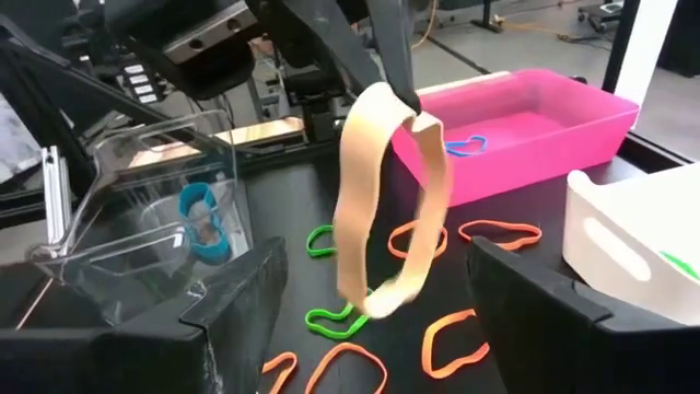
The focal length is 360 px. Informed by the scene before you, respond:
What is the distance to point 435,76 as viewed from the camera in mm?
3085

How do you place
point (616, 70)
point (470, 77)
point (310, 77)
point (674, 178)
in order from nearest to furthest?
1. point (674, 178)
2. point (310, 77)
3. point (616, 70)
4. point (470, 77)

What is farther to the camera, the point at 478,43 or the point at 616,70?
the point at 478,43

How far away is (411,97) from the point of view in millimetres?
115

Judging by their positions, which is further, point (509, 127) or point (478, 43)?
point (478, 43)

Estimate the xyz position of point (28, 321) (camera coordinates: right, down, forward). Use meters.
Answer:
(-0.333, 0.132, 0.366)

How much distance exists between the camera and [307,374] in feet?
0.891

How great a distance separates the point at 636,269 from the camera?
0.237 metres

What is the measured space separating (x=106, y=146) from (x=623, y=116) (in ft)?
2.114

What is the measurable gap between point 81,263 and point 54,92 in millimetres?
299

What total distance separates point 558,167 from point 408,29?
1.184 ft

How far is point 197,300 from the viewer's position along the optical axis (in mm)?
66

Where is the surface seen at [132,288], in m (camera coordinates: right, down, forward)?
(-0.193, 0.084, 0.314)

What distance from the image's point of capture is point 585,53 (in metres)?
2.967

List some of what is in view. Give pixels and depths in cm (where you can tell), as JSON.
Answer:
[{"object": "magenta basket", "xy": [525, 122], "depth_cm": 53.4}, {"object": "clear basket", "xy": [143, 208]}, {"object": "wide tan rubber band", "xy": [372, 220]}]

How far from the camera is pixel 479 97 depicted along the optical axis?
20.98 inches

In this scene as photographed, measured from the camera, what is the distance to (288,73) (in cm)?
47.6
